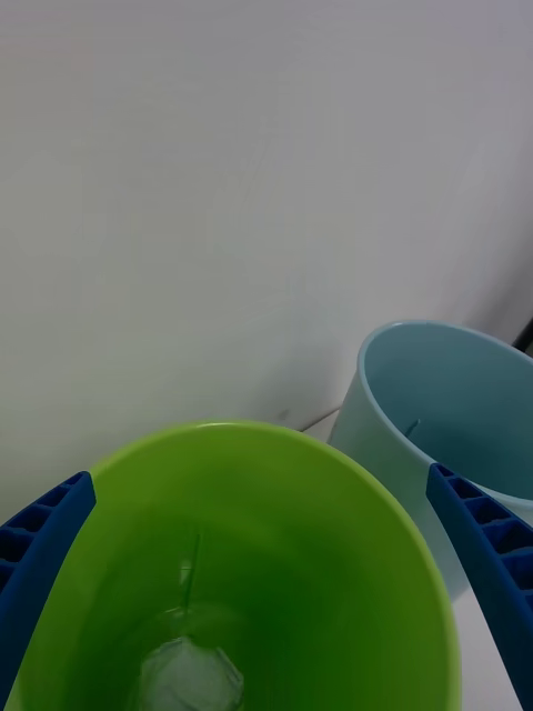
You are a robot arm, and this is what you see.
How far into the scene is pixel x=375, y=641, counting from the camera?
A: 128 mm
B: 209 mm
B: 209 mm
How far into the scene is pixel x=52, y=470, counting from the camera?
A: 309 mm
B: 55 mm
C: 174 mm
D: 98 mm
A: 309 mm
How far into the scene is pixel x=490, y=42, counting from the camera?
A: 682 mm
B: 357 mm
B: 357 mm
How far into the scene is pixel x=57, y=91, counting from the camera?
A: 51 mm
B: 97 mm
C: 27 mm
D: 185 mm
D: 185 mm
